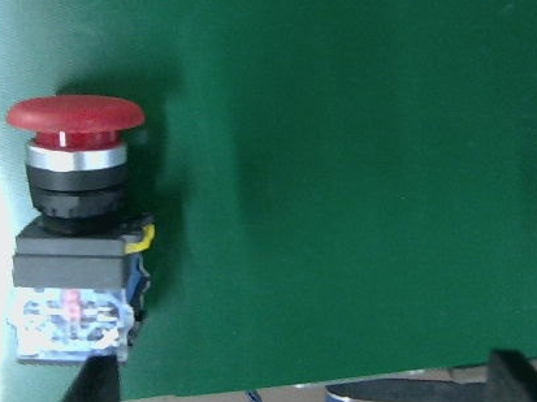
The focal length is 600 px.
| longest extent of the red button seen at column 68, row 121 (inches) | 1.5 |
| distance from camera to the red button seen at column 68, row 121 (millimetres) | 170 |
